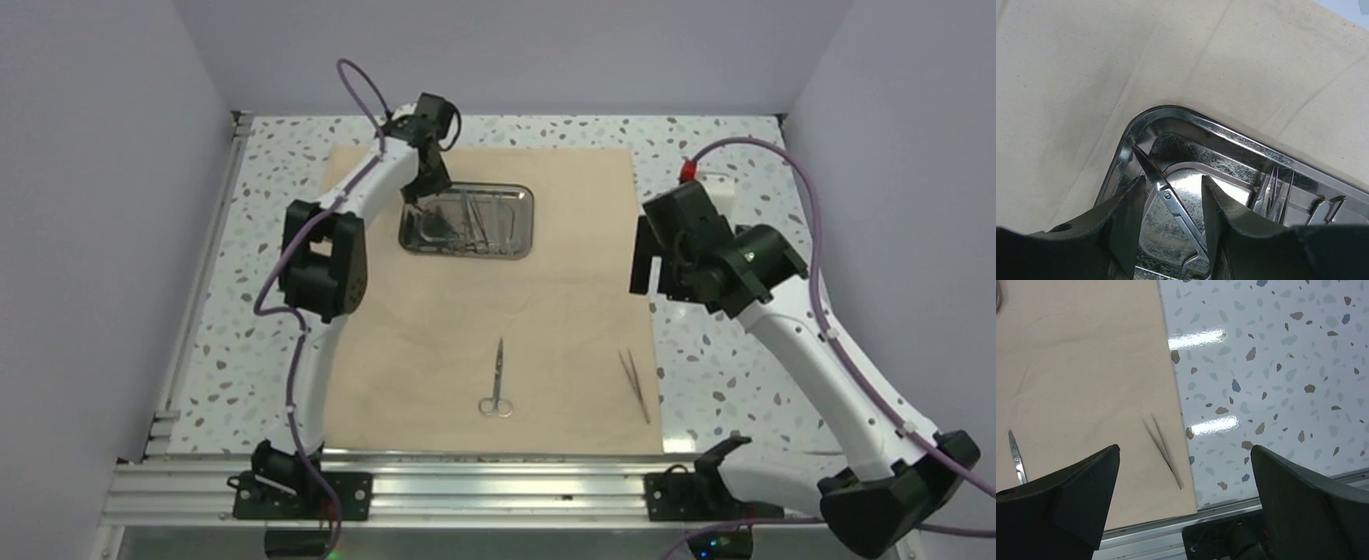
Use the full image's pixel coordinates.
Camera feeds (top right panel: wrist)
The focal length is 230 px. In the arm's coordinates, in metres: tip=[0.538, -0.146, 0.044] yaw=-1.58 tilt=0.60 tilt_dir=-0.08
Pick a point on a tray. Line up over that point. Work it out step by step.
Tray: pixel (1188, 119)
Where the gripper would land: (1173, 168)
Error right in the picture ≈ 0.011 m
Error up in the picture ≈ 0.036 m
Picture right, in the arm's axes = (cos(yaw), sin(yaw)) = (cos(-1.58), sin(-1.58)) = (-0.009, -1.000)
Picture up, in the arm's axes = (-sin(yaw), cos(yaw)) = (1.000, -0.009)
Move = error right × picture right + error up × picture up = 0.011 × (-0.009, -1.000) + 0.036 × (1.000, -0.009) = (0.036, -0.011) m
New position = tip + move = (0.538, -0.146) + (0.036, -0.011) = (0.574, -0.157) m
Distance to move = √(0.036² + (-0.011)²) = 0.038 m
Lined up before moving (within 0.02 m)? 0.038 ≥ 0.02, so no
